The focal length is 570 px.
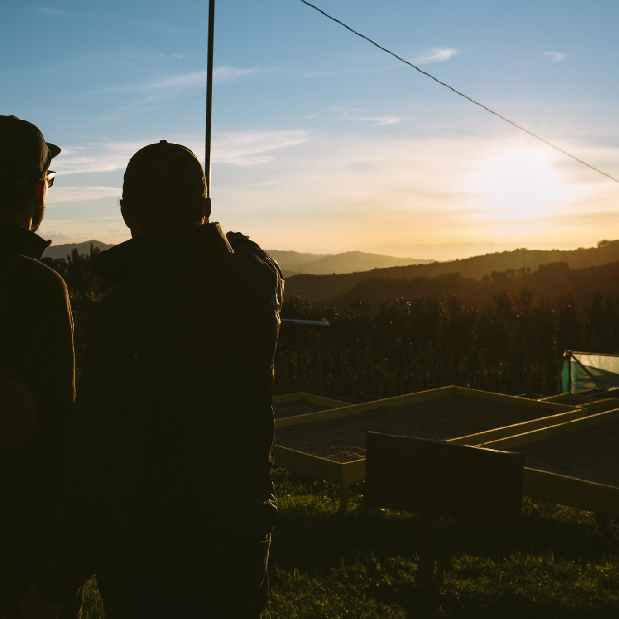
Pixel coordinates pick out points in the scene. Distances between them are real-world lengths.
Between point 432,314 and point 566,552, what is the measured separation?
15.8 metres

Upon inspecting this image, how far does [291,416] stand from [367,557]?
3.55 m

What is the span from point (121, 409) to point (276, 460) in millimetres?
4537

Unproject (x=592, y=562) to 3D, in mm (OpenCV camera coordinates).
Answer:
(2040, 1828, 4086)

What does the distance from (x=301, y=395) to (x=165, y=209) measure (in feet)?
27.0

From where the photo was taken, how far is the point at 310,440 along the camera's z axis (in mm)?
6650

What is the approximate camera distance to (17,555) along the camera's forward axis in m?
1.48

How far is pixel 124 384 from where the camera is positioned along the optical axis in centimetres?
133

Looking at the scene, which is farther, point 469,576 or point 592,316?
point 592,316

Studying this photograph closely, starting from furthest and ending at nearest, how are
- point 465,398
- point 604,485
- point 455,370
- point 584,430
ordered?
1. point 455,370
2. point 465,398
3. point 584,430
4. point 604,485

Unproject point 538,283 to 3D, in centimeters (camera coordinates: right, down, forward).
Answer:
(2801, -316, 6933)

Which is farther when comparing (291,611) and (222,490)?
(291,611)

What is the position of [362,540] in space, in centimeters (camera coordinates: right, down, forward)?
(41, 179, 437)

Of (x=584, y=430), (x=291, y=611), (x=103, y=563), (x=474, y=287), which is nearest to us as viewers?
(x=103, y=563)

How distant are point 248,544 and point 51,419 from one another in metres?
0.62

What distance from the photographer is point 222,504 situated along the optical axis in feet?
4.73

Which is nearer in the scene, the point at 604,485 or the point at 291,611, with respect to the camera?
the point at 291,611

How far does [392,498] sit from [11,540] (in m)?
2.79

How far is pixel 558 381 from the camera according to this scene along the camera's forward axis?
13570 mm

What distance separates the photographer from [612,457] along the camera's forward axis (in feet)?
20.2

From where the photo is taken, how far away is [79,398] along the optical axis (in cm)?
136

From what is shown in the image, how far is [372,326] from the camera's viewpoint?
14348 mm

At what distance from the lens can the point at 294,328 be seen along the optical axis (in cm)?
1222
